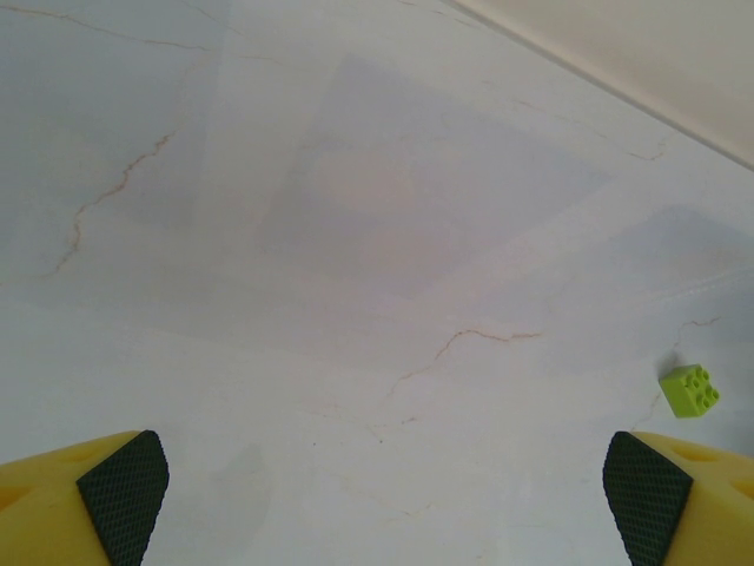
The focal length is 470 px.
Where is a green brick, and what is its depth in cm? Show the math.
Pixel: (690, 390)
Edges: (668, 401), (711, 380)
Size in the image = √((711 − 668)² + (401 − 380)²) = 48 px
Actual size ≈ 3.7 cm
Distance = focal length × actual size ÷ size in the image = 470 × 3.7 ÷ 48 = 36.2 cm
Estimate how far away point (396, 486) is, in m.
0.25
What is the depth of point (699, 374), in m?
0.36
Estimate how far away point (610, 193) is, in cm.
42.2
